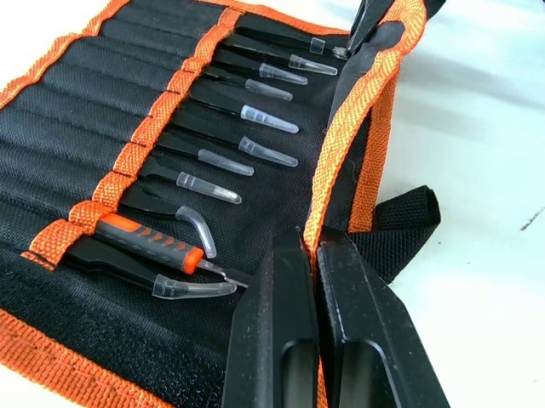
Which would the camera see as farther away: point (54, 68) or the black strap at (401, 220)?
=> Point (54, 68), by depth.
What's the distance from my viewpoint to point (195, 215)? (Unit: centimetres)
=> Looks like 12.9 centimetres.
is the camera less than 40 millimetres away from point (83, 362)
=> no
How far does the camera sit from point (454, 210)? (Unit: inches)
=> Close to 5.8 inches.
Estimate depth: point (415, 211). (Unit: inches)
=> About 5.2 inches from the camera.
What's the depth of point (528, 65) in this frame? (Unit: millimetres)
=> About 209 millimetres from the camera.
